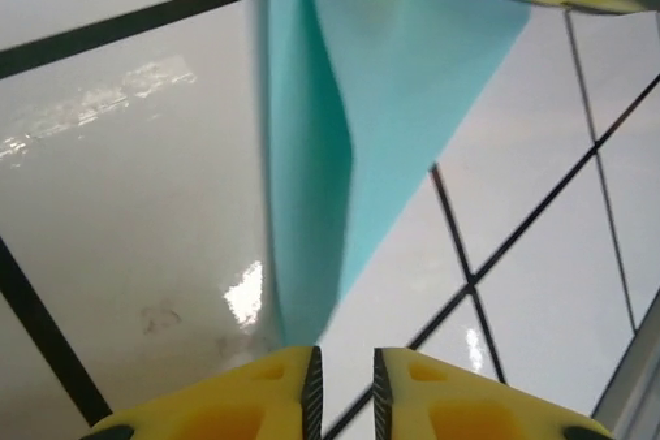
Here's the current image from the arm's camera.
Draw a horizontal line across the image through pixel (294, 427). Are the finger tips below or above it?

In the image, the finger tips are above pixel (294, 427).

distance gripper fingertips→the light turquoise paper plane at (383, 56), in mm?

Looks like 77mm.

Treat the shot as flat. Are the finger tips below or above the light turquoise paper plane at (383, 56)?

In the shot, the finger tips are below the light turquoise paper plane at (383, 56).

